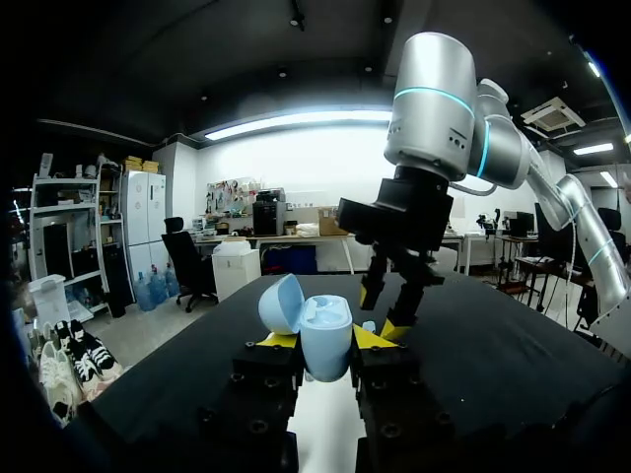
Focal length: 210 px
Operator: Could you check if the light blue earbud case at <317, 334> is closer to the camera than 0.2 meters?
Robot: yep
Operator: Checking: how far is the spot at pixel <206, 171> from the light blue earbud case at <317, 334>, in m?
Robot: The distance from the spot at pixel <206, 171> to the light blue earbud case at <317, 334> is 4.10 meters.
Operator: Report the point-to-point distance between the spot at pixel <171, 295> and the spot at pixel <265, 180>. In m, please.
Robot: The estimated distance from the spot at pixel <265, 180> to the spot at pixel <171, 295> is 2.29 meters.
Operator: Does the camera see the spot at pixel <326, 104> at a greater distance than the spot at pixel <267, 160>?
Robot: nope
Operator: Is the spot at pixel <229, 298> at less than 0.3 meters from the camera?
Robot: nope
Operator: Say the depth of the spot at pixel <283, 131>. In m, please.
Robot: The photo places the spot at pixel <283, 131> at a depth of 3.00 meters.
